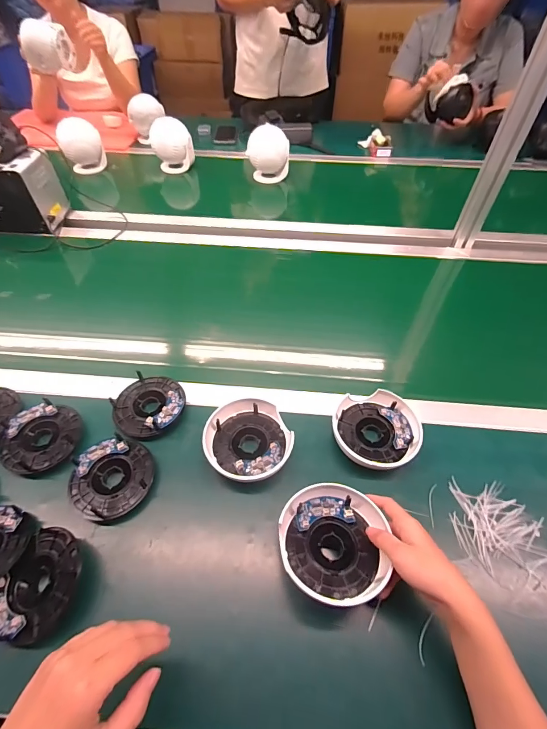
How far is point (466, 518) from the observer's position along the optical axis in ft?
1.422

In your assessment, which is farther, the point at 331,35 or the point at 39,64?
the point at 331,35

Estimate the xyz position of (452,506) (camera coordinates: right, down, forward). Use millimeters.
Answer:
(226, 180, 443)

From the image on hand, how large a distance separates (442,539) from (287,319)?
175.1 cm

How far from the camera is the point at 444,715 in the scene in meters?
0.323

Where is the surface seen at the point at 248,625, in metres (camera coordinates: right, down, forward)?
(-0.026, 0.273, 0.366)

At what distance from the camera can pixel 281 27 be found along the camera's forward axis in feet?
3.987

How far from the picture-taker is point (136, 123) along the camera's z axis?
1.184 metres

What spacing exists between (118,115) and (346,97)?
156.5 cm

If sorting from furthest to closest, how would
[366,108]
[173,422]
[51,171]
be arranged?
[366,108], [51,171], [173,422]

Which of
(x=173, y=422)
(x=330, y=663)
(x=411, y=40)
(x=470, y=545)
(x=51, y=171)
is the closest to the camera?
(x=330, y=663)

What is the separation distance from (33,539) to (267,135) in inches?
41.70

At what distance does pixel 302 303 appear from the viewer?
6.709 ft

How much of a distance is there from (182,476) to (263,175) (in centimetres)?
93.8

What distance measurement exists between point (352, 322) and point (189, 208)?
45.12 inches

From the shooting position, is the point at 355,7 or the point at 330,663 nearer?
the point at 330,663

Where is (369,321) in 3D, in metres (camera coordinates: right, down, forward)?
(0.538, -0.243, 1.958)

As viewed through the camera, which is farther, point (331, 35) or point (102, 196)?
point (331, 35)

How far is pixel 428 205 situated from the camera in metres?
1.606

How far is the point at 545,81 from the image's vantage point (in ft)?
1.929

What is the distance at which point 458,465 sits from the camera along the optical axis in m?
0.483

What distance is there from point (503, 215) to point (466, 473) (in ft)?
4.075

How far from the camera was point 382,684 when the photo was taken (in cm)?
33.6
